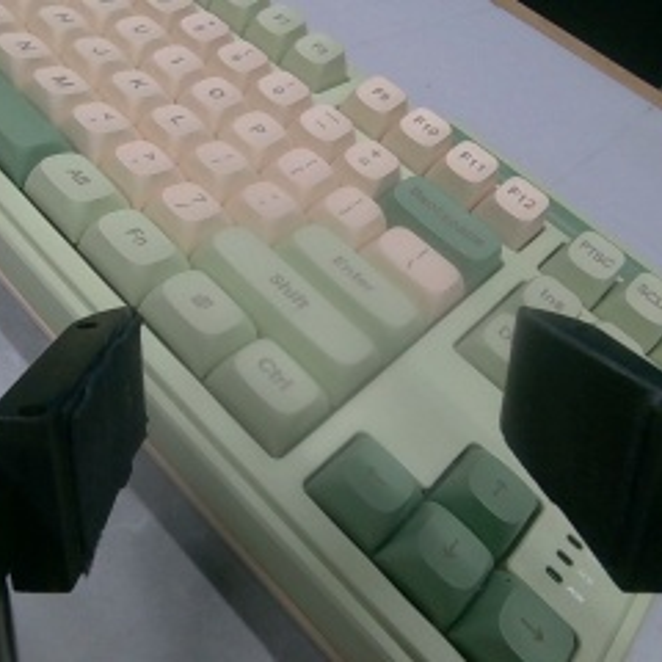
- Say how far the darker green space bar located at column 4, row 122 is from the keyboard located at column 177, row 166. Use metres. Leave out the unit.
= 0.045
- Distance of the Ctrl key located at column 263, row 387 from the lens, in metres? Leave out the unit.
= 0.125
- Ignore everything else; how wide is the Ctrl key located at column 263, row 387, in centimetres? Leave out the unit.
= 2.1
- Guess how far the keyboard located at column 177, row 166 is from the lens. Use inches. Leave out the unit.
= 6.5
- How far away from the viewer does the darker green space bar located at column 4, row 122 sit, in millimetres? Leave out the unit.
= 153
